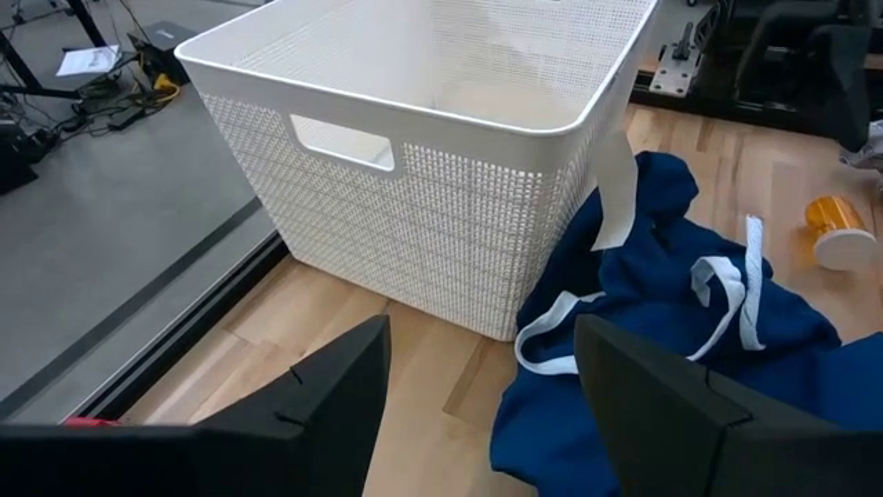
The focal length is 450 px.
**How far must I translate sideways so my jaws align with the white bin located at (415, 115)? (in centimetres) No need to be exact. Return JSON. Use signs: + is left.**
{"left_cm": 3}

